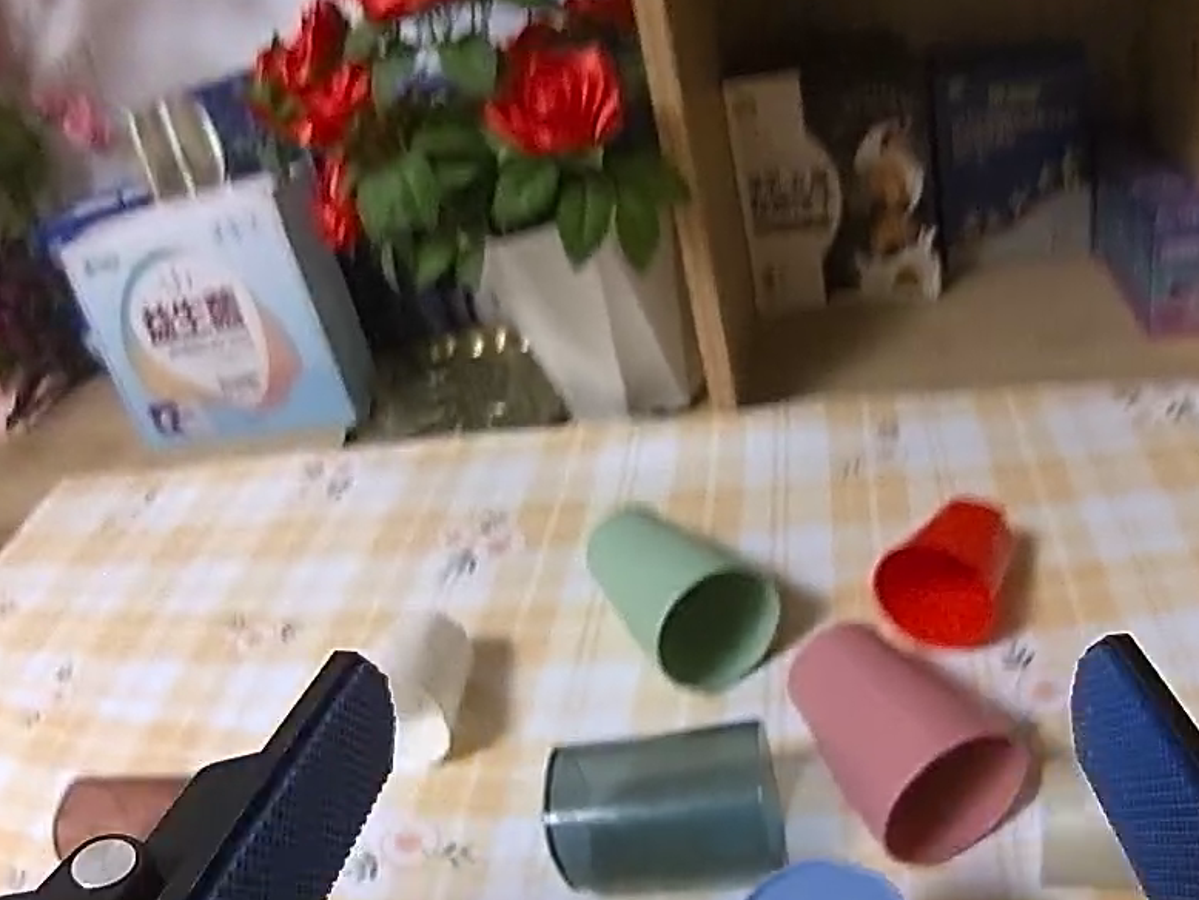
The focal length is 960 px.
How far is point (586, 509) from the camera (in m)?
0.630
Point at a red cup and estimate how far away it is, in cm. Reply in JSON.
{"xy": [950, 575], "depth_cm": 49.6}
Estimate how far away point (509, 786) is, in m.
0.439
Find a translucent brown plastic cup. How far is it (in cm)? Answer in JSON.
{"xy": [113, 814], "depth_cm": 36.1}
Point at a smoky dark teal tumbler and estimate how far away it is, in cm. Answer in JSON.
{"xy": [664, 806], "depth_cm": 35.2}
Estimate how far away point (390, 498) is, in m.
0.677
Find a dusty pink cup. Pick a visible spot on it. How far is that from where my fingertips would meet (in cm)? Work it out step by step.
Where the fingertips would meet: pixel (732, 677), depth ~ 12.9 cm
Dusty pink cup: pixel (906, 760), depth ~ 34.4 cm
Ahead = object depth - fingertip depth = 34.4 - 12.9 = 21.5 cm
Right of the fingertips ~ 6.9 cm
Down from the fingertips ~ 9.6 cm
Distance = sqrt(ahead**2 + right**2 + down**2) = sqrt(21.5**2 + 6.9**2 + 9.6**2) = 24.5 cm
